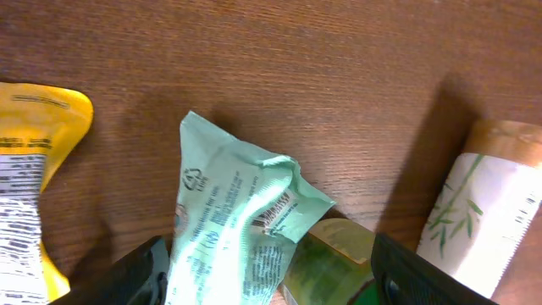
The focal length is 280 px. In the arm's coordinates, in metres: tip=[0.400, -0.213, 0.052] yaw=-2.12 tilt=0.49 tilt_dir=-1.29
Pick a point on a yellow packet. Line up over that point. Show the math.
Yellow packet: pixel (46, 113)
Going straight down, the gripper lands at: (251, 226)
Offset right in the image ~ -0.080 m
Offset up in the image ~ 0.047 m
Image right, in the arm's axes = (cos(yaw), sin(yaw)) = (cos(-2.12), sin(-2.12)) = (-0.522, -0.853)
Image up, in the arm's axes = (-sin(yaw), cos(yaw)) = (0.853, -0.522)
Move = offset right * image right + offset up * image up = -0.080 * (-0.522, -0.853) + 0.047 * (0.853, -0.522) = (0.082, 0.044) m
Goal = tip + move = (0.400, -0.213) + (0.082, 0.044) = (0.482, -0.169) m
Length of the move = sqrt(0.082**2 + 0.044**2) = 0.093 m
Lined up before the move (within 0.02 m)? 0.093 >= 0.02, so no
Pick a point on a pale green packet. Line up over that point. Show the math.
Pale green packet: pixel (251, 207)
Going straight down, the gripper lands at: (251, 226)
Offset right in the image ~ 0.000 m
Offset up in the image ~ 0.008 m
Image right, in the arm's axes = (cos(yaw), sin(yaw)) = (cos(-2.12), sin(-2.12)) = (-0.522, -0.853)
Image up, in the arm's axes = (-sin(yaw), cos(yaw)) = (0.853, -0.522)
Move = offset right * image right + offset up * image up = 0.000 * (-0.522, -0.853) + 0.008 * (0.853, -0.522) = (0.007, -0.004) m
Goal = tip + move = (0.400, -0.213) + (0.007, -0.004) = (0.407, -0.217) m
Length of the move = sqrt(0.007**2 + (-0.004)**2) = 0.008 m
Lined up before the move (within 0.02 m)? 0.008 < 0.02, so yes
